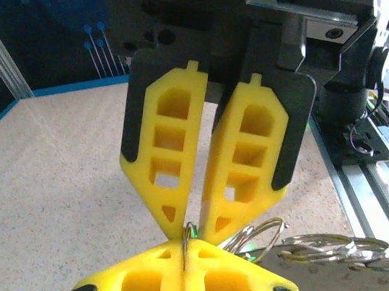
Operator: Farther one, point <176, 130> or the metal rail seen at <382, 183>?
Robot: metal rail seen at <382, 183>
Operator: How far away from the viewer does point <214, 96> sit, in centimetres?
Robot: 14.4
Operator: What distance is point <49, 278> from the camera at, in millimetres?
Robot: 327
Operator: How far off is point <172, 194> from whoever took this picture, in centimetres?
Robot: 9.5
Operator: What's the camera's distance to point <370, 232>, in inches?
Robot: 12.0
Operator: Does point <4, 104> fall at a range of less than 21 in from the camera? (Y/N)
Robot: N
